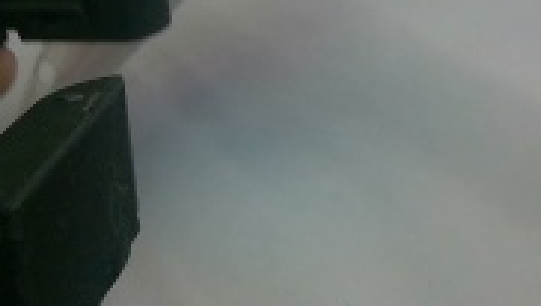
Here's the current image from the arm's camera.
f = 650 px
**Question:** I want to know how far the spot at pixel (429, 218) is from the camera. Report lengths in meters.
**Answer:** Somewhere near 0.209 m.

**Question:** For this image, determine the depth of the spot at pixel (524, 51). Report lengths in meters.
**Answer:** I'd say 0.222 m.

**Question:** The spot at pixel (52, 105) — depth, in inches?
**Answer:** Its depth is about 3.7 in.

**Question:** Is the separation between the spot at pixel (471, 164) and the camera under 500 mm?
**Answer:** yes

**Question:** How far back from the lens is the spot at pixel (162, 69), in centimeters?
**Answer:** Around 31.1 cm.

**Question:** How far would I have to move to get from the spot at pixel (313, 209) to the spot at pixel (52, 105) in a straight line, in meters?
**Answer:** They're about 0.149 m apart.

